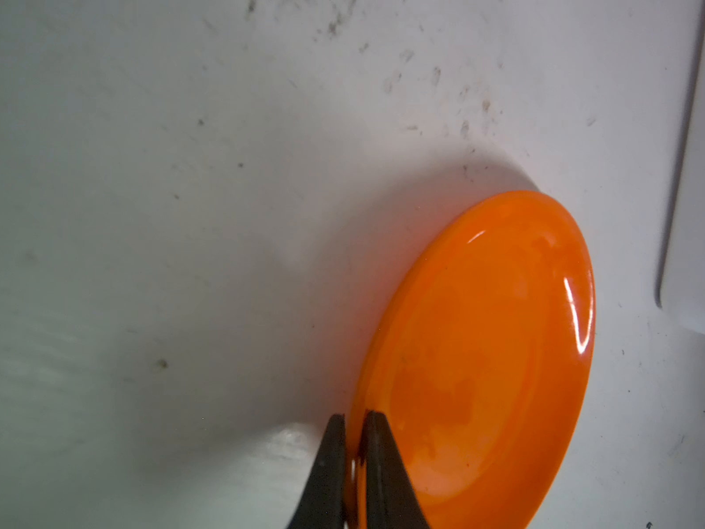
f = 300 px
Q: How much distance separates the camera from the orange plate @ [481, 366], in mm? Roughly is fine. Leave out the unit.
A: 129
Q: What's the depth to the spot at pixel [523, 211], in mm? Roughly is fine. Leave out the unit.
A: 117
Q: The spot at pixel [523, 211] to the spot at pixel [255, 486], how far, in mm? Roughly is fine. Leave out the unit.
A: 133
Q: How far does the spot at pixel [255, 486] lie from the point of view of this shot, in mm? Roughly is fine. Leave out the unit.
A: 97
Q: how much deeper in the frame is the spot at pixel [556, 348] than the spot at pixel [95, 178]
Use mm. Roughly is fine. Leave out the unit.
A: 86
Q: In this photo, does the spot at pixel [351, 109] lie less than 170 mm from the point the shot was taken from? Return a boolean.
A: True
Q: What is the true 3D distance from the spot at pixel [95, 178] to the orange plate @ [481, 366], in mm? Roughly is fine. Leave out the unit.
A: 142
Q: Say the depth of the spot at pixel [434, 45]. Use mm. Roughly is fine. Leave out the unit.
A: 100
